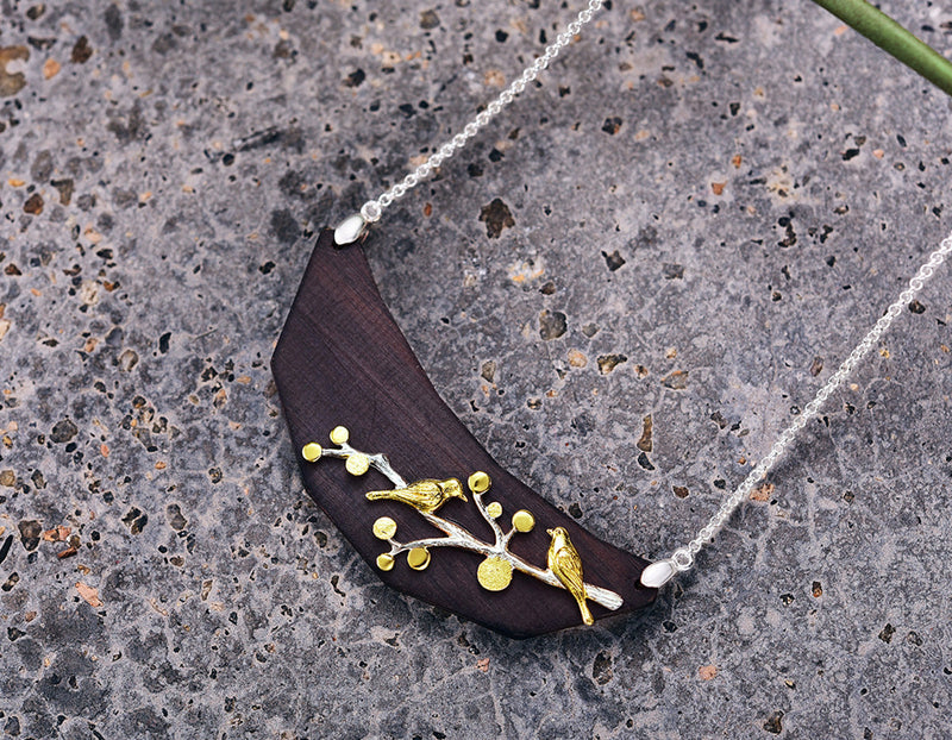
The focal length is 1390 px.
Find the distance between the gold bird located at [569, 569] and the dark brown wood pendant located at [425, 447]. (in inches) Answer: 0.9 in or so.
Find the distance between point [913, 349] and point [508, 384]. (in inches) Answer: 2.1 in or so.
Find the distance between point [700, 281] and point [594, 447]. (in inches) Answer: 1.1 in or so.
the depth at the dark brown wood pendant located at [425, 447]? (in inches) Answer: That's 7.0 in.
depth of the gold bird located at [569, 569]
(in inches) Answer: I'd estimate 6.7 in.
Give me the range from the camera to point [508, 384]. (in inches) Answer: Approximately 7.3 in.
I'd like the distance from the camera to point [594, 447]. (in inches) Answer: It's about 7.2 in away.
